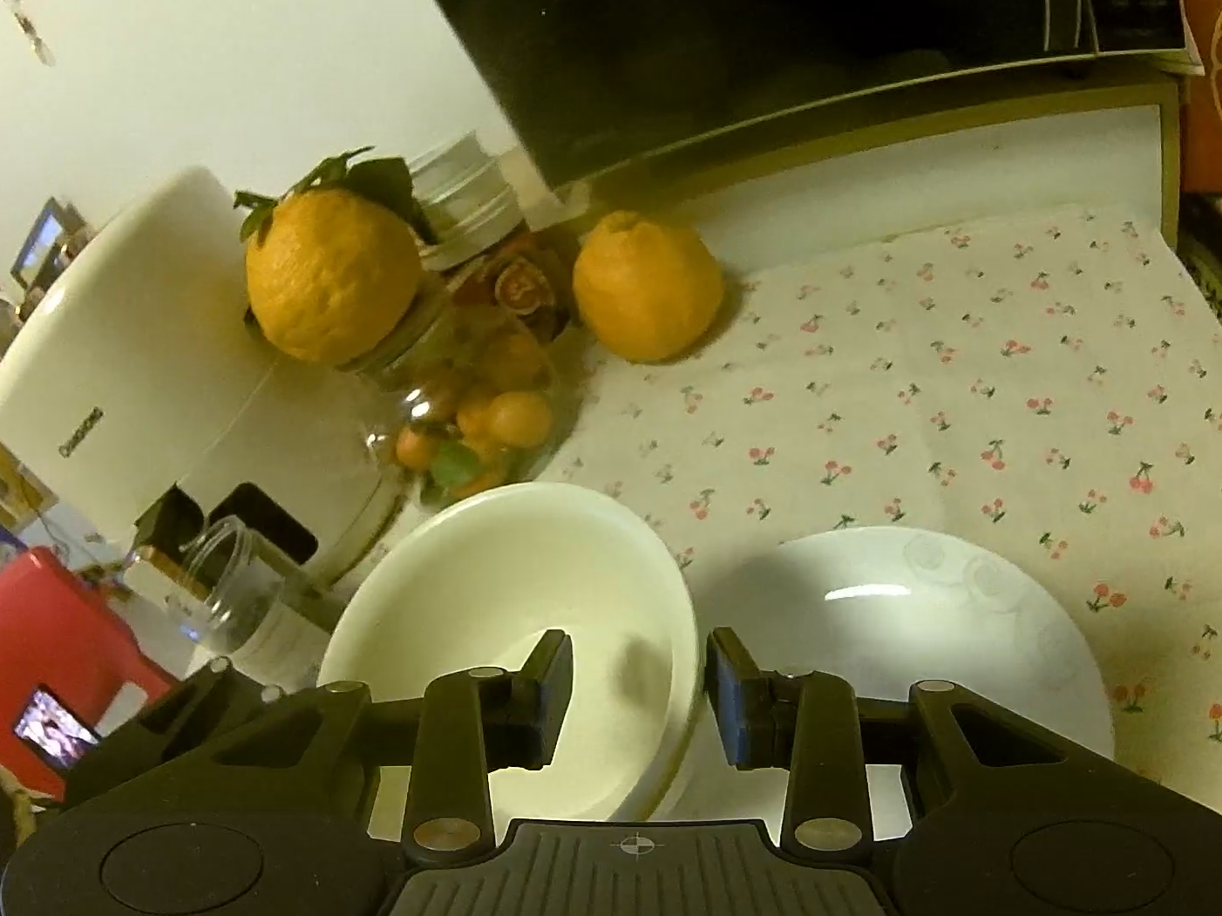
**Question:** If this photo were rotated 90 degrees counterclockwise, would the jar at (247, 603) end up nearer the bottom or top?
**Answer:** bottom

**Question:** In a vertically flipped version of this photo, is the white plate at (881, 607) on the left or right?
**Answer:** right

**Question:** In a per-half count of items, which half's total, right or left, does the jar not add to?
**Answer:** right

